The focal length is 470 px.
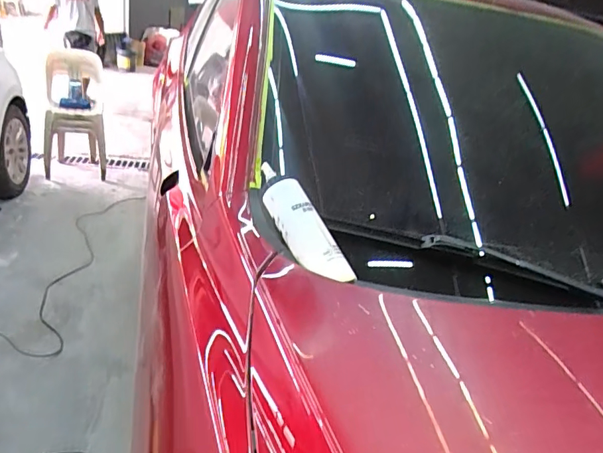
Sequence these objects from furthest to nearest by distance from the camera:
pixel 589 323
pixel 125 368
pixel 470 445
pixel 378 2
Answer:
pixel 125 368
pixel 378 2
pixel 589 323
pixel 470 445

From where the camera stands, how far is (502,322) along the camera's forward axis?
52.0cm

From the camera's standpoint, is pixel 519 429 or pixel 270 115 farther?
pixel 270 115

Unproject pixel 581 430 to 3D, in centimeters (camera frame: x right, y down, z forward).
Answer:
(24.6, 17.8, 41.1)

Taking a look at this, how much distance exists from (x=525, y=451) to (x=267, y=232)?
374mm

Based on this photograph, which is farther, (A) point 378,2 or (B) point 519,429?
(A) point 378,2

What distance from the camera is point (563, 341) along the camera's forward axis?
1.660 ft

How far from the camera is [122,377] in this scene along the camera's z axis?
1818 millimetres

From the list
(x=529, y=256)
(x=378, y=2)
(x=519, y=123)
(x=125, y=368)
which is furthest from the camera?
(x=125, y=368)

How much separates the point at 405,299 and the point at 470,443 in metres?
0.182

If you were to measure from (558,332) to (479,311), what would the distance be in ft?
0.281

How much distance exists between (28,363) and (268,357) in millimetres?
1604

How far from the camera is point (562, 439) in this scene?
40.2 centimetres

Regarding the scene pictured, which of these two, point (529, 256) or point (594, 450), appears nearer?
point (594, 450)

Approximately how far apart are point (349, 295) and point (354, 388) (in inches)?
5.16

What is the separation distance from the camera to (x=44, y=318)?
6.824ft

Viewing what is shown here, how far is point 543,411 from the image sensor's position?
16.67 inches

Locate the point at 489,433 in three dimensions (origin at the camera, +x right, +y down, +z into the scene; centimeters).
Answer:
(15.9, 17.5, 39.7)

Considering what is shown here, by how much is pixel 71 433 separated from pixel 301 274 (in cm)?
149.0

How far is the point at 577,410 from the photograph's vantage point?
42.7cm

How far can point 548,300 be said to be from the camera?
2.147 ft

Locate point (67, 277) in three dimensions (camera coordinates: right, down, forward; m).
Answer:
(-1.126, 0.244, 2.255)

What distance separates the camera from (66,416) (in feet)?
5.532
